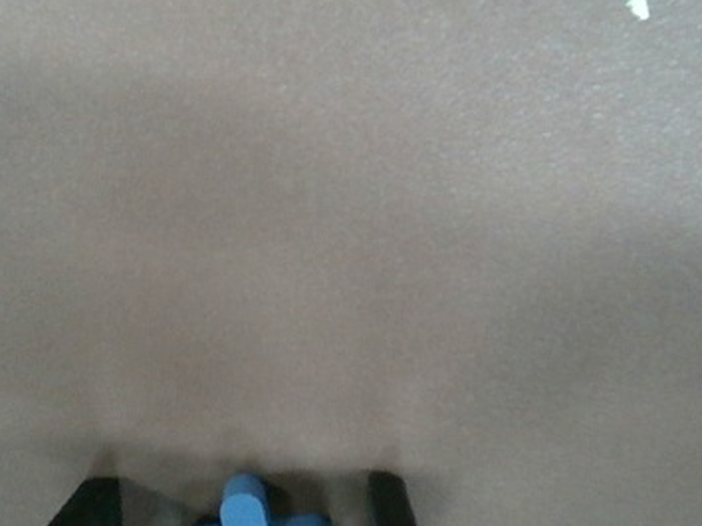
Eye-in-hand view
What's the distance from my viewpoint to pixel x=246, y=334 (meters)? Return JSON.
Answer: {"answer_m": 0.146}
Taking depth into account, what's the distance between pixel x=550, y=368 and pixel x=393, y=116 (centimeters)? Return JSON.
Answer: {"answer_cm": 5.8}
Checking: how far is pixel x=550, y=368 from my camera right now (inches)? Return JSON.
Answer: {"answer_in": 6.1}
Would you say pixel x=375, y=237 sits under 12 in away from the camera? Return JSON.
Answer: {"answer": true}
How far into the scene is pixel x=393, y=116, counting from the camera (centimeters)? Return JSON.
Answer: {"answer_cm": 14.1}
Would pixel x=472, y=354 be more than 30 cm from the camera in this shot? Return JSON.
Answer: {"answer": false}
